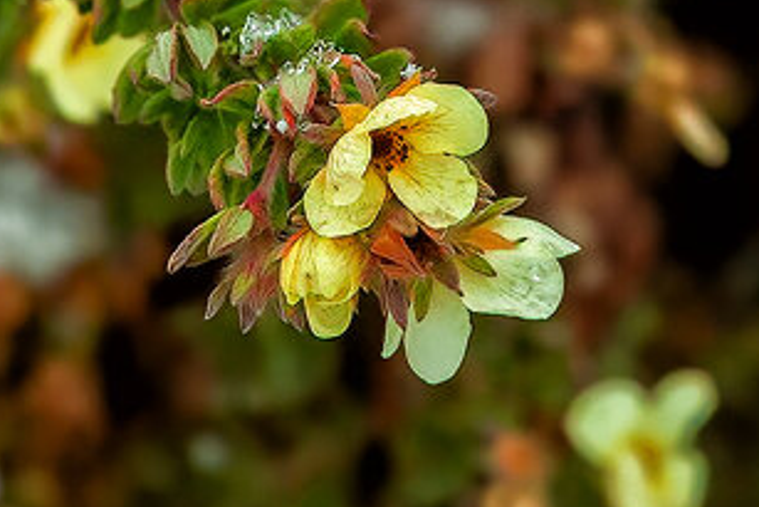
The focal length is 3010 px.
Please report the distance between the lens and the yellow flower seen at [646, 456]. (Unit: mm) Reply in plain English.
The depth is 488 millimeters.

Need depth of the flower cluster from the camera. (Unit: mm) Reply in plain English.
Its depth is about 334 millimeters.

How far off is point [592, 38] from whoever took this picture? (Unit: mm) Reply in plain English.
Approximately 490 millimeters.

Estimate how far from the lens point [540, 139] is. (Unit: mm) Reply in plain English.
About 506 millimeters from the camera.

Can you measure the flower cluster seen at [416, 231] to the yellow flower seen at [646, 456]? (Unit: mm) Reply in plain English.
The distance is about 171 millimeters.

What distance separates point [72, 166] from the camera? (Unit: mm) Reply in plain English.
Roughly 519 millimeters.

